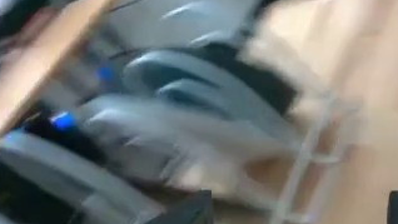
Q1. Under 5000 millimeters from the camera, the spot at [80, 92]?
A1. Yes.

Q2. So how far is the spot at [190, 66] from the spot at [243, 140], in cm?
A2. ~9.2 centimeters.

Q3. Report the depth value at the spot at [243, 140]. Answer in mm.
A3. ~395 millimeters.

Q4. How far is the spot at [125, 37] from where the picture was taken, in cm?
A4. ~390.2 centimeters.

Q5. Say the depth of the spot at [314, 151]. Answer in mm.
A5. ~447 millimeters.

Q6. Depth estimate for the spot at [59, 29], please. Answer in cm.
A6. ~227.9 centimeters.

